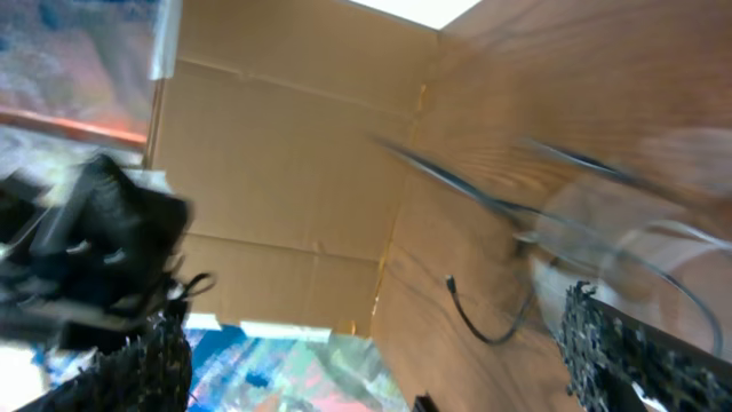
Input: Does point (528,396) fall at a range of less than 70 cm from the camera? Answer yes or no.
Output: Yes.
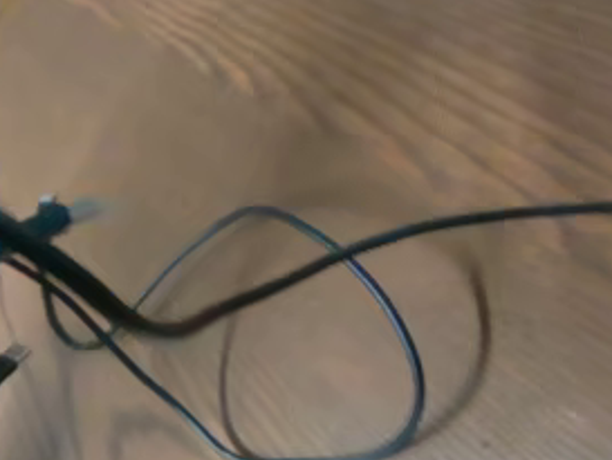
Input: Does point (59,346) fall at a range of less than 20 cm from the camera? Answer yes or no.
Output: No.
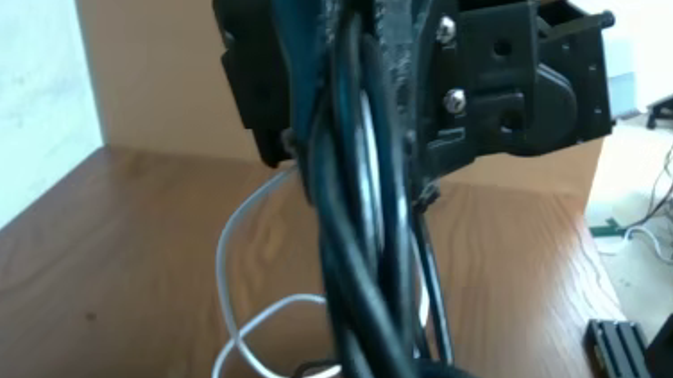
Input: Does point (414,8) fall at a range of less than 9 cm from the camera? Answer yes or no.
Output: No.
